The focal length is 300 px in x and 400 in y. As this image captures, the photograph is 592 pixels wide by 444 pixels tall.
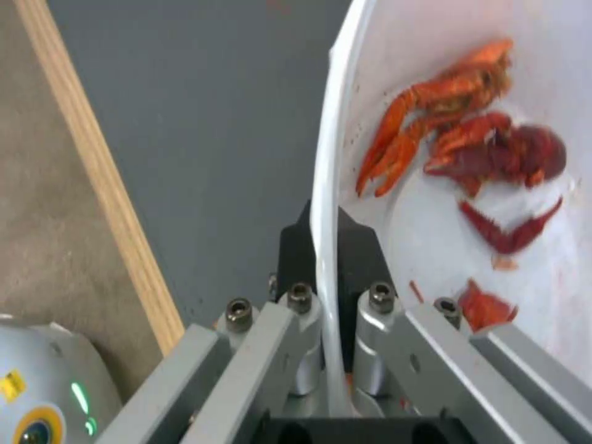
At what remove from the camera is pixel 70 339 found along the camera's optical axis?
70.0cm

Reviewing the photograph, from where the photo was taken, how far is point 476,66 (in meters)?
0.172

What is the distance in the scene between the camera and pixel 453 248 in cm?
18.2

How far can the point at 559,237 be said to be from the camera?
180mm

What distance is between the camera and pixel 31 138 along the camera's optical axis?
3.023ft

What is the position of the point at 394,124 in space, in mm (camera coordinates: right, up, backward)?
(55, 41, -170)

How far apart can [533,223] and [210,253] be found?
19.4cm

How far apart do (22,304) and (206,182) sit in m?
0.996

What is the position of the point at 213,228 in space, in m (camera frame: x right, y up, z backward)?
(-0.049, -0.004, -0.173)

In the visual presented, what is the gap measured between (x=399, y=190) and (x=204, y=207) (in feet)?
0.382

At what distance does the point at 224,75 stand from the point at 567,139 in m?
0.209

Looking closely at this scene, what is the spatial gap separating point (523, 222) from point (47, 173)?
45.82 inches

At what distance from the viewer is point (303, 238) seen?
4.39 inches

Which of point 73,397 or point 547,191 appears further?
point 73,397

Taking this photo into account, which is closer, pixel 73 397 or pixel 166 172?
pixel 166 172

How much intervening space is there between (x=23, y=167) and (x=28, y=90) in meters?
0.195

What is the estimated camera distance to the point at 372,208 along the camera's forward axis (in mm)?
176

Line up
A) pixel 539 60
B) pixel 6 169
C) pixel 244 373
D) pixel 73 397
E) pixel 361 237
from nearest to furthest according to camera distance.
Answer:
pixel 244 373
pixel 361 237
pixel 539 60
pixel 73 397
pixel 6 169

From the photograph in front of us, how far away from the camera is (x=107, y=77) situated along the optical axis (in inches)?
7.21

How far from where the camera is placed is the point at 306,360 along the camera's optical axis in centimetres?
9.2

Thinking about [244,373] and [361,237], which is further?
[361,237]

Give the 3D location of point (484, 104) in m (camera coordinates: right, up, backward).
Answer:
(0.111, 0.052, -0.178)

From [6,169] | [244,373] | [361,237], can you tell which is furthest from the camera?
[6,169]
